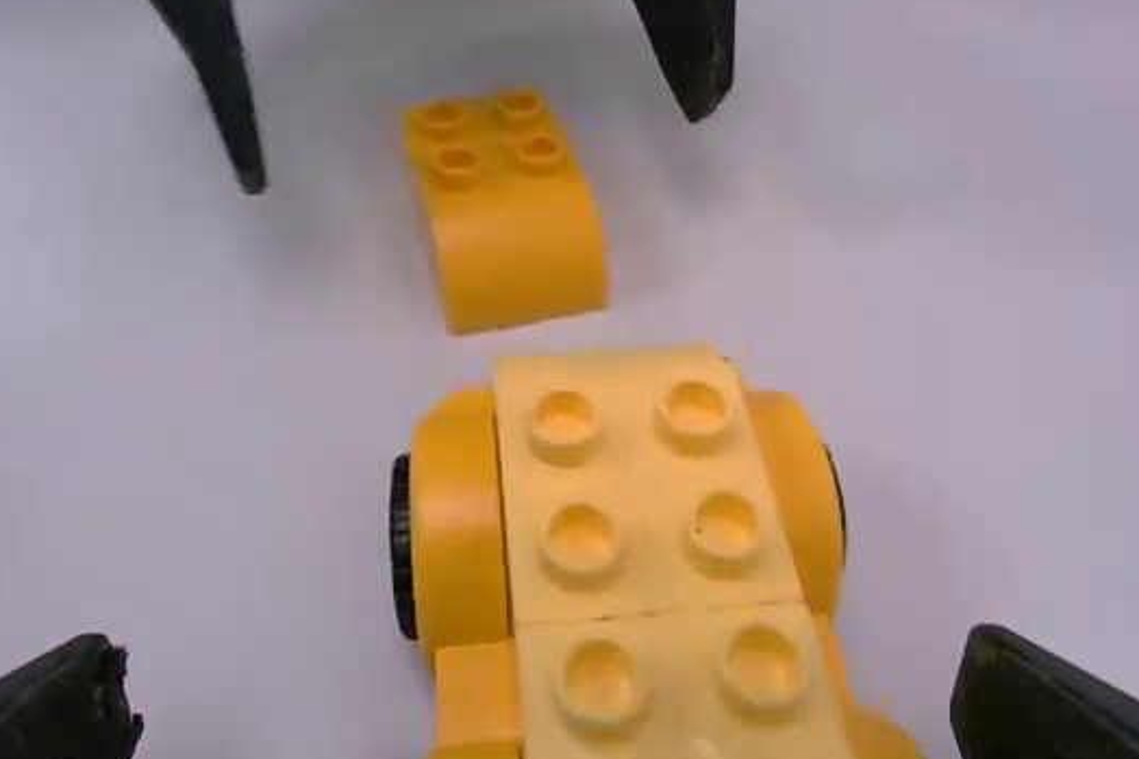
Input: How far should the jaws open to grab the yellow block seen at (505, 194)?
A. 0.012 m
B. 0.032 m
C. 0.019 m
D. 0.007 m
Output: B
